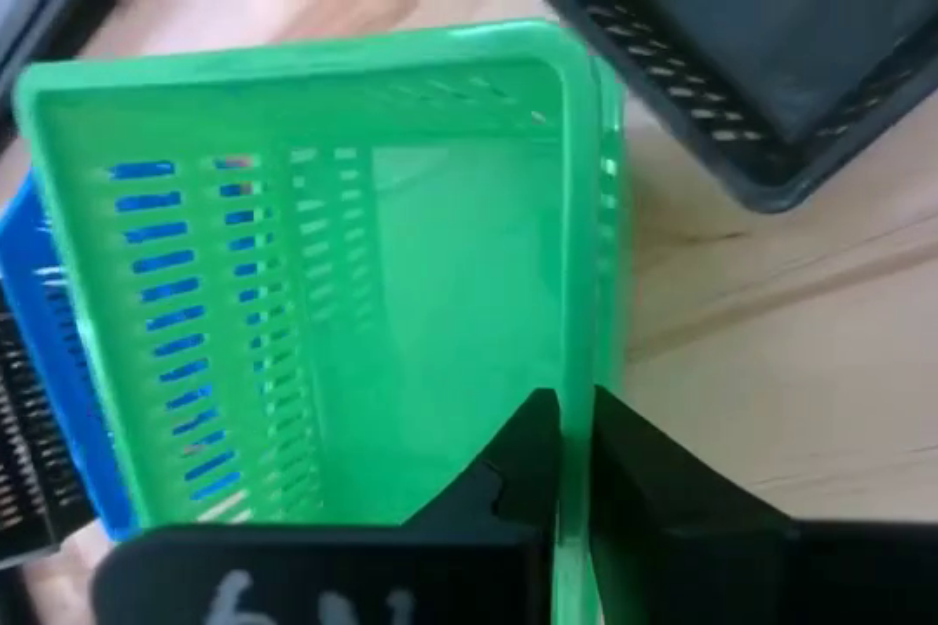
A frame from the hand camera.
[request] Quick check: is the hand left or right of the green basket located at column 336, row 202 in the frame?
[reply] Right
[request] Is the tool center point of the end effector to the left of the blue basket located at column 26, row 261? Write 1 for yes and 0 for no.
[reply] 0
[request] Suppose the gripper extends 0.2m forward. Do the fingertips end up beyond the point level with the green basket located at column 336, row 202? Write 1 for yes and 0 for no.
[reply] 1
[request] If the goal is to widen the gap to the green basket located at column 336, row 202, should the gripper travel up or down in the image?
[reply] Down
